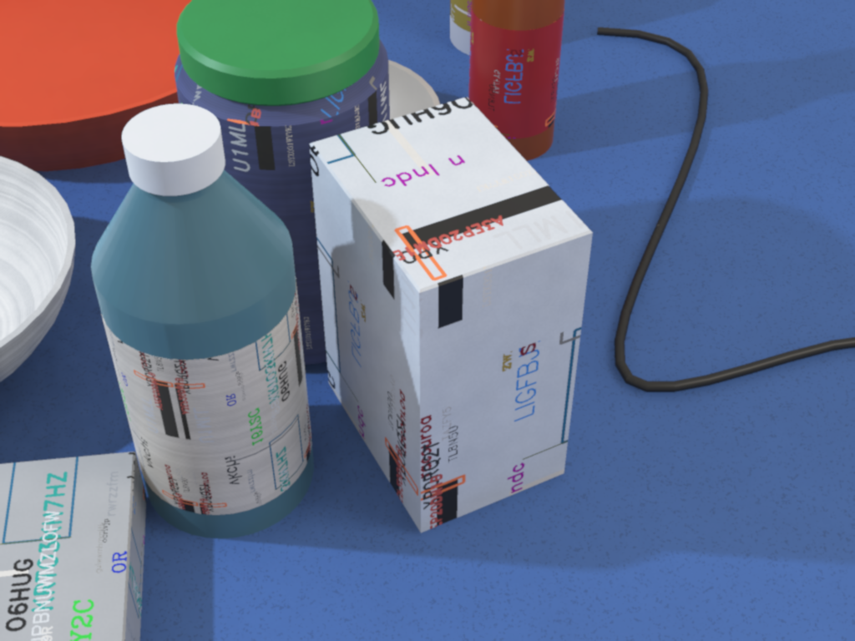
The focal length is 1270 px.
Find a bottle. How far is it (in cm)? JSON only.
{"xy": [204, 332], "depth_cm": 40.4}
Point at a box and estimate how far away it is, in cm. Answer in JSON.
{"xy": [449, 306], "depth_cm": 40.5}
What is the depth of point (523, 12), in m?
0.586
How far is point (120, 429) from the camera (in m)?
0.520
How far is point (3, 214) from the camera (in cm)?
57.4
